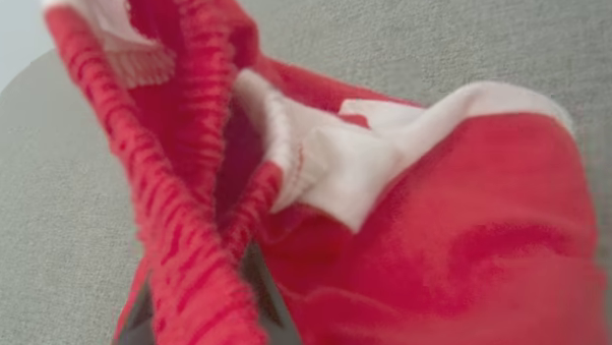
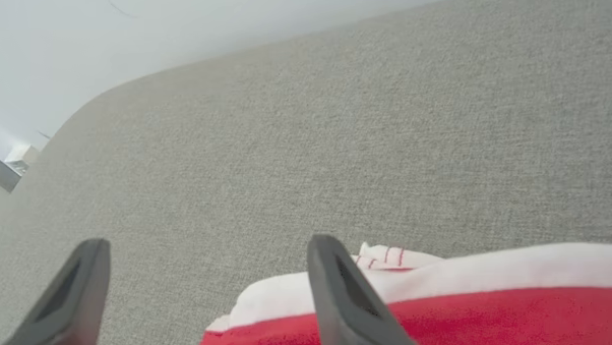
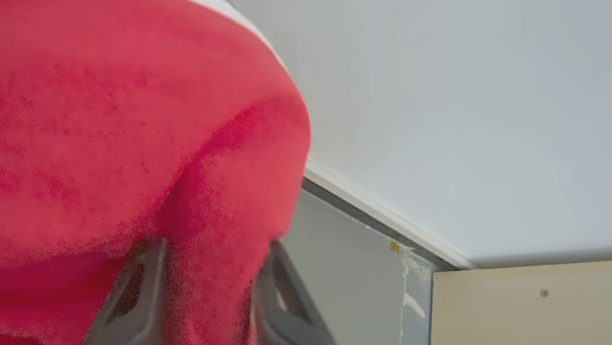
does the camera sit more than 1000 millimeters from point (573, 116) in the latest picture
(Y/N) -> N.
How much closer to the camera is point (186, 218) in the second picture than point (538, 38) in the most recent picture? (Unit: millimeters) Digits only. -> 146
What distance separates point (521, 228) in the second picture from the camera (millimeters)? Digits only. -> 196
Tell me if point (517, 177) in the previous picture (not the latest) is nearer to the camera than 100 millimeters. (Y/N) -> N.
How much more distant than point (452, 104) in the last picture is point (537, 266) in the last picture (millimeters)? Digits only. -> 254
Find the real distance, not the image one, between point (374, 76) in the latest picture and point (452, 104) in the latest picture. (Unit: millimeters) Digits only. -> 84
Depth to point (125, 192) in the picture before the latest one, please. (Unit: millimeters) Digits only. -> 397
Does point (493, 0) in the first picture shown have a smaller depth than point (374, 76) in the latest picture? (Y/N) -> Y.
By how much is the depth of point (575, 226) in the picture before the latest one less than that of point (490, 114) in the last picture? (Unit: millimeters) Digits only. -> 358
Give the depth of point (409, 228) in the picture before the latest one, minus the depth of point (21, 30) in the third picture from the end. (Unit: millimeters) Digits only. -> -488
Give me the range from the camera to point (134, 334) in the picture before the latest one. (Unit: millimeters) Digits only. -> 263
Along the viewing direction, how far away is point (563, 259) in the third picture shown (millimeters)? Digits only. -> 779
